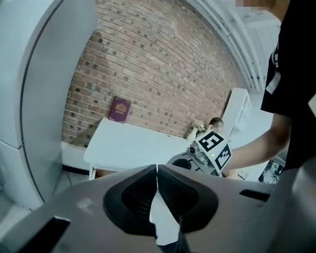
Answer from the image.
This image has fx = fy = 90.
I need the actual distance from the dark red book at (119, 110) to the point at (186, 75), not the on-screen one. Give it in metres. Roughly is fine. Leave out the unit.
0.83
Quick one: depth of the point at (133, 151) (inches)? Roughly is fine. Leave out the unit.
20
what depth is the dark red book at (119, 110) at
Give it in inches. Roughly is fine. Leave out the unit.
31
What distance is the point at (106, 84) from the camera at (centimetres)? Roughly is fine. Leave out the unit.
69
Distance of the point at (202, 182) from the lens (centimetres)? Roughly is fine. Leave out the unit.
6
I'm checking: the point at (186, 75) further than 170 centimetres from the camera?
No
